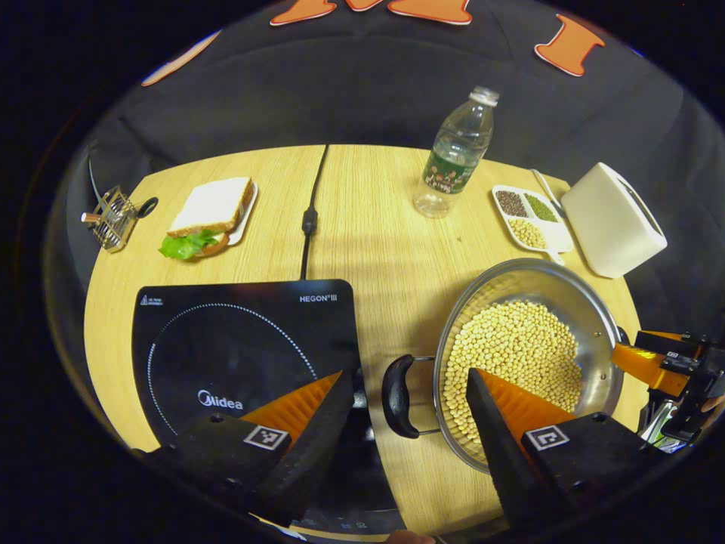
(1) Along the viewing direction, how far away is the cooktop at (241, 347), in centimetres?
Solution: 15.8 centimetres
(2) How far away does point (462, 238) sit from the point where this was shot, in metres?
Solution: 0.276 metres
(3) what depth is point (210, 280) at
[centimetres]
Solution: 22.5 centimetres
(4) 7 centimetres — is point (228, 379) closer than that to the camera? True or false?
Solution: false
